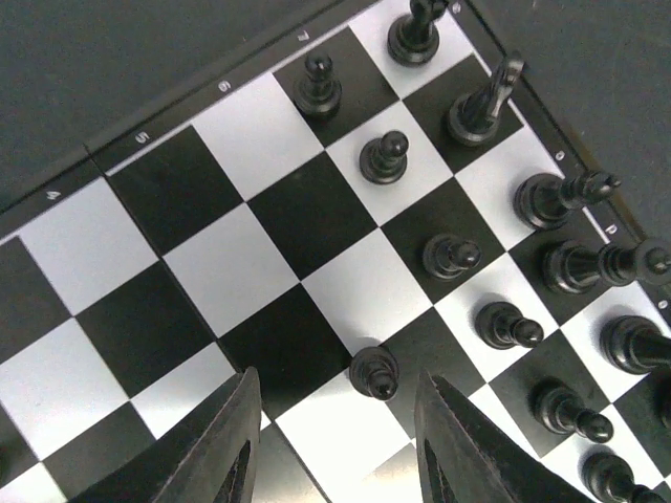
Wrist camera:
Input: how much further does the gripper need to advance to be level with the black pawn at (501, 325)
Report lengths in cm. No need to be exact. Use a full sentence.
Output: Only counting the approach direction, the black pawn at (501, 325) is forward of the fingertip plane by 3cm.
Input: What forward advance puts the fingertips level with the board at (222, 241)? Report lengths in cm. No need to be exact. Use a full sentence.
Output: To be level with the board at (222, 241), the gripper must still advance 5cm.
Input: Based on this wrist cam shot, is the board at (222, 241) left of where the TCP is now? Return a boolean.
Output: True
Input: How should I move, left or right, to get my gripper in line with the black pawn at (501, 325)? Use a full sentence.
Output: In this image, the black pawn at (501, 325) sits on the gripper's right.
